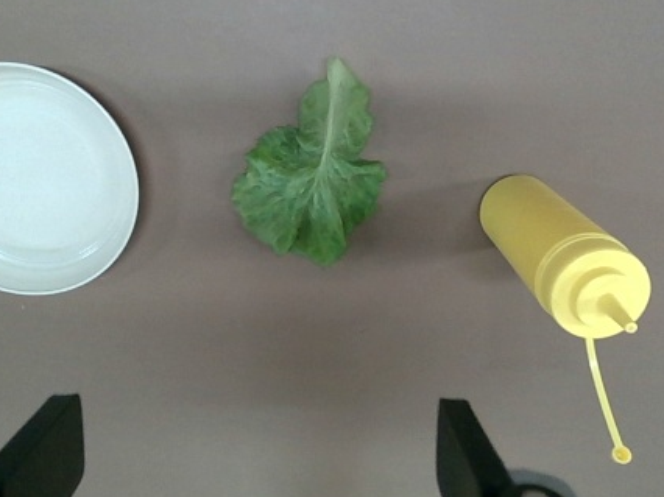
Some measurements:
The lettuce leaf measures 14 cm across.
Between the lettuce leaf and the yellow squeeze bottle, the nearer to the camera turns out to be the yellow squeeze bottle.
Going straight from the lettuce leaf at (312, 172) to the cream-white plate at (19, 175) covers 25 cm.
